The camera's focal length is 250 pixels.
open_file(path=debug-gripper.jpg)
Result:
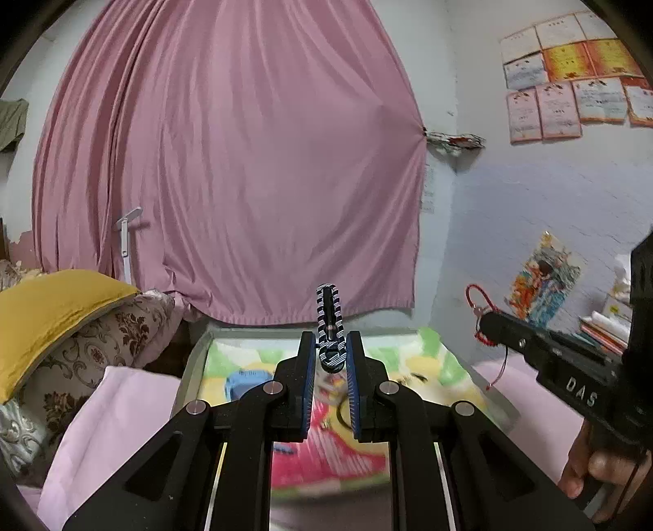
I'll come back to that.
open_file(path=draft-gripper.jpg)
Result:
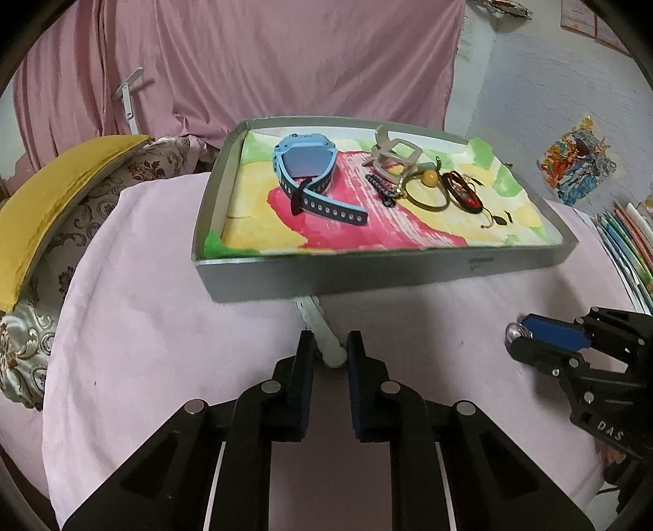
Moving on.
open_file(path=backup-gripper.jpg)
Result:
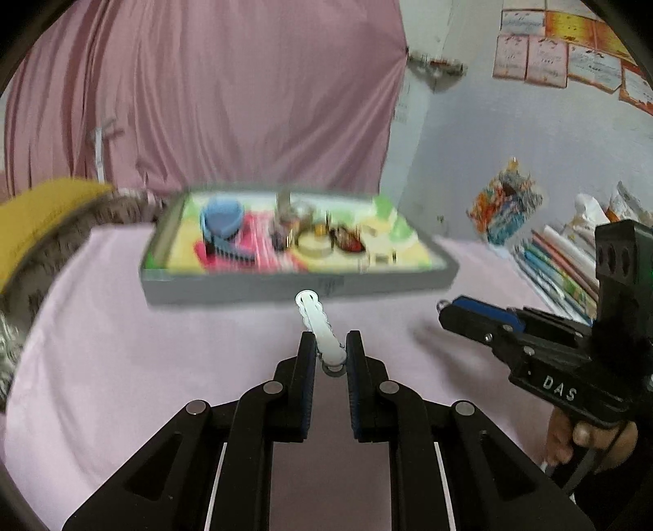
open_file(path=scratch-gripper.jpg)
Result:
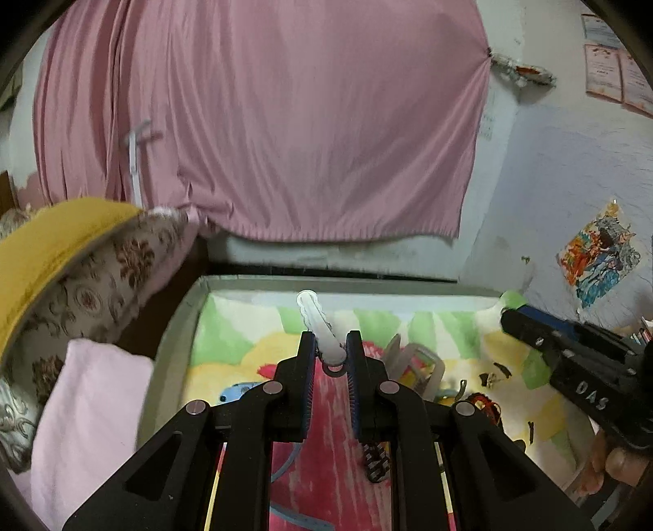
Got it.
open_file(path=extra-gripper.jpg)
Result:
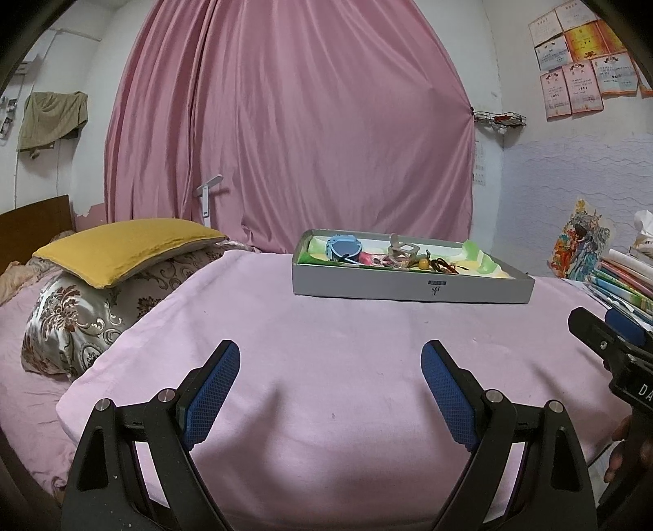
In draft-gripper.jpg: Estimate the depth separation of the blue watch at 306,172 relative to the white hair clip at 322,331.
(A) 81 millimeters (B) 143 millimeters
(A)
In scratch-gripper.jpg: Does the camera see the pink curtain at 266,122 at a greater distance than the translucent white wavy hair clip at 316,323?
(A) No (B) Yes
(B)
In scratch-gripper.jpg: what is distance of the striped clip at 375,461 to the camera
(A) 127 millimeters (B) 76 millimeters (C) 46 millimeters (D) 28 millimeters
(A)
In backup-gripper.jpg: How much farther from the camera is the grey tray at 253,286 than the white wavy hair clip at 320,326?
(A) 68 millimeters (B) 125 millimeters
(A)
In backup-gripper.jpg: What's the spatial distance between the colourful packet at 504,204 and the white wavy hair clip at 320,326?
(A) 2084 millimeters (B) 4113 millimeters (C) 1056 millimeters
(C)
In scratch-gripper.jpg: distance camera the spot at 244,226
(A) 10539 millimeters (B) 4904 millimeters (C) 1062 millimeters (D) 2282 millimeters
(C)
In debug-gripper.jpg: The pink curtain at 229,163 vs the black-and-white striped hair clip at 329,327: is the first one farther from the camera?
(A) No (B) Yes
(B)
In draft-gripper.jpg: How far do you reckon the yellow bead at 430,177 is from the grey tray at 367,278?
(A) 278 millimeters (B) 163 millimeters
(B)
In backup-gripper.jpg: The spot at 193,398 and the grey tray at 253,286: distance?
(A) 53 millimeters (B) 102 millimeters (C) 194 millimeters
(B)
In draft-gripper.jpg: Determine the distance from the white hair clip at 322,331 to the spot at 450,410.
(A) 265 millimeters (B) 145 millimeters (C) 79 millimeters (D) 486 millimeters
(C)
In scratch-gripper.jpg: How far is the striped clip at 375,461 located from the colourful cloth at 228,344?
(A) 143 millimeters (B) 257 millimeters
(A)
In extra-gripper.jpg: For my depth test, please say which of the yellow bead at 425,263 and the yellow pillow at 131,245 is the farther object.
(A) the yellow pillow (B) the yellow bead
(A)
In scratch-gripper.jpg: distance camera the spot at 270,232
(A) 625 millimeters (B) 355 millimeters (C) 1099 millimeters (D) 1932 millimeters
(C)
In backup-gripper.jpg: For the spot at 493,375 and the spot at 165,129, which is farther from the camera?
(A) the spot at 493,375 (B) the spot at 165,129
(B)
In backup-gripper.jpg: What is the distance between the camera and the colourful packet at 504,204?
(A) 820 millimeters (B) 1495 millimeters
(A)
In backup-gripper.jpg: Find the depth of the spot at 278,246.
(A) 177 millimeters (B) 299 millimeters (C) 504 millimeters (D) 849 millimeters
(B)
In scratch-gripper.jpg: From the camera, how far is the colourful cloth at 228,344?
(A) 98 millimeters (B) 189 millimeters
(B)
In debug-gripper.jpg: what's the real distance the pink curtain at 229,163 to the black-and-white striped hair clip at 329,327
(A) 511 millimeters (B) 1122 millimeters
(B)
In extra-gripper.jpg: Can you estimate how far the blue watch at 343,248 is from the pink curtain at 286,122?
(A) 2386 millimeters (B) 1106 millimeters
(B)
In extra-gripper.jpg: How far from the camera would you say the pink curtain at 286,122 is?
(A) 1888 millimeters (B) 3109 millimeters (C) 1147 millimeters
(C)
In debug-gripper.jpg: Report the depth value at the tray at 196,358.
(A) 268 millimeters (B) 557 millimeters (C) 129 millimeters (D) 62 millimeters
(A)
